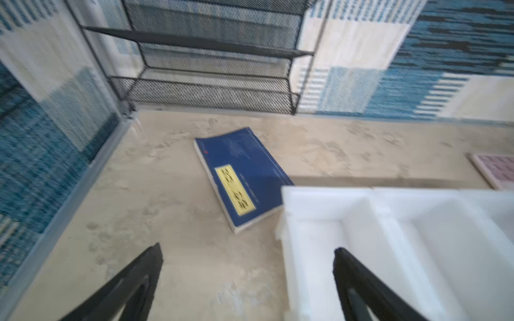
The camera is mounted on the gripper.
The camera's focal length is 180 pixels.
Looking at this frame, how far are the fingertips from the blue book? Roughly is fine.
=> 9 inches
